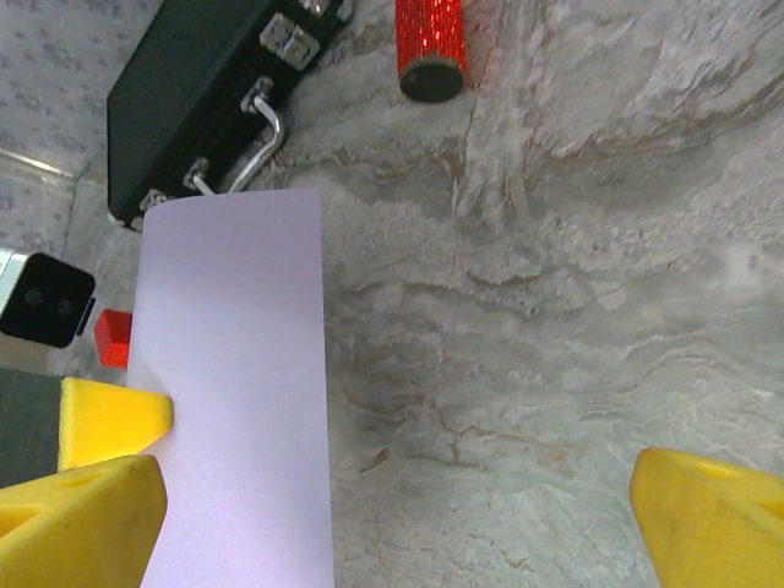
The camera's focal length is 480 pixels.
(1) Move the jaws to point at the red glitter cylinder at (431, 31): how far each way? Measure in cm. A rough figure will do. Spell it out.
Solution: two centimetres to the right, nine centimetres up
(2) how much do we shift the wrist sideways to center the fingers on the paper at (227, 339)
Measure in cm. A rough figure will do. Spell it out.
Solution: seven centimetres to the left
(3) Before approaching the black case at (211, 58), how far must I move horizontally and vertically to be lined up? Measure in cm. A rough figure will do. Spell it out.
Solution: fourteen centimetres to the left, eight centimetres up
